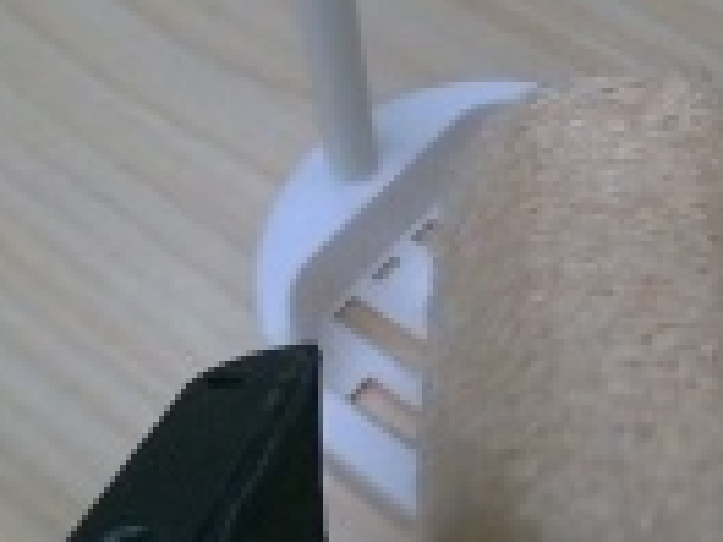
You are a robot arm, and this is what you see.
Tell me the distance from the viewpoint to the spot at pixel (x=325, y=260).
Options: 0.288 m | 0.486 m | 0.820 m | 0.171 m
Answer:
0.171 m
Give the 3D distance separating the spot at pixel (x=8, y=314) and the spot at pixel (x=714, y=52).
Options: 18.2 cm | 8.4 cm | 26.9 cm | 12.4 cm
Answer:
12.4 cm
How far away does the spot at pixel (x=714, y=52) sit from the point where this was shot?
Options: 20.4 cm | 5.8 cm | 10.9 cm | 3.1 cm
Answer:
20.4 cm
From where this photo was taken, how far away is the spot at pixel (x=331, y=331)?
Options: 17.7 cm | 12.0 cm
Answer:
17.7 cm
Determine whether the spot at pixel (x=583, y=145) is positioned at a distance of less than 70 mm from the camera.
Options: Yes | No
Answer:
No
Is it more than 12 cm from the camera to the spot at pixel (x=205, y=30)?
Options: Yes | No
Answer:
Yes
